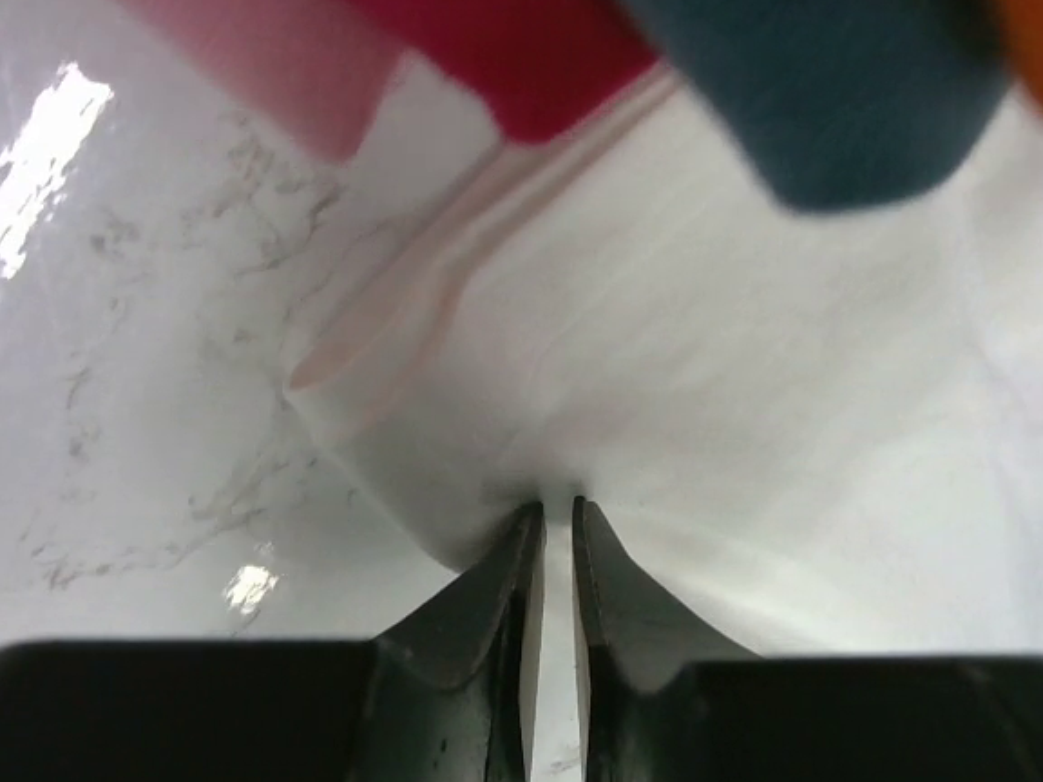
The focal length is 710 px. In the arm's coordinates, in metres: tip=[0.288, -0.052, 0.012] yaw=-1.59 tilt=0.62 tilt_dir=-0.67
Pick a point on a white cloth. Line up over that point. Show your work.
White cloth: at (833, 420)
Spot straight below the gripper: (547, 514)
Error right in the image ≈ 0.073 m
Error up in the image ≈ 0.010 m
Image right, in the arm's axes = (cos(yaw), sin(yaw)) = (cos(-1.59), sin(-1.59)) = (-0.019, -1.000)
Image up, in the arm's axes = (-sin(yaw), cos(yaw)) = (1.000, -0.019)
Move = error right · image right + error up · image up = 0.073 · (-0.019, -1.000) + 0.010 · (1.000, -0.019) = (0.009, -0.073) m
New position = tip + move = (0.288, -0.052) + (0.009, -0.073) = (0.297, -0.125) m
Length of the move = √(0.009² + (-0.073)²) = 0.074 m
Already lined up (within 0.02 m)? 0.074 ≥ 0.02, so no
